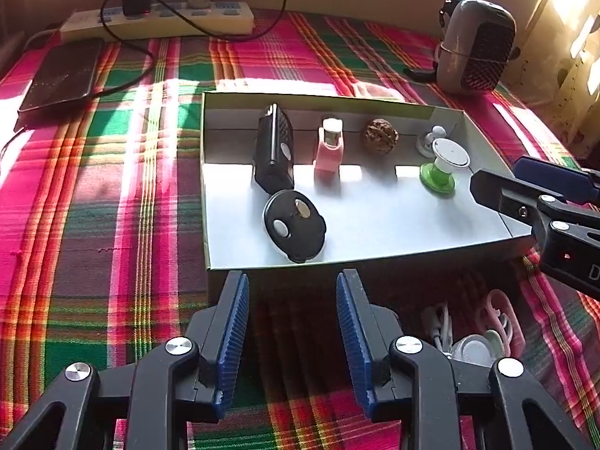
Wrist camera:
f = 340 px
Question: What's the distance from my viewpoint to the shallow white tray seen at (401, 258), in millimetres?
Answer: 168

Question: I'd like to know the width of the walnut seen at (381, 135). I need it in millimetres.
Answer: 28

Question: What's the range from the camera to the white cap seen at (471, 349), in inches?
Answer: 6.1

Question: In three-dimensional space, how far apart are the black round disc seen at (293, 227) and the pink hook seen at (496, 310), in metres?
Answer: 0.137

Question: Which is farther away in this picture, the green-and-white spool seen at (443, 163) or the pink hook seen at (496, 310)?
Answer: green-and-white spool

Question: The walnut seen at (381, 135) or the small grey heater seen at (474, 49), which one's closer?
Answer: walnut

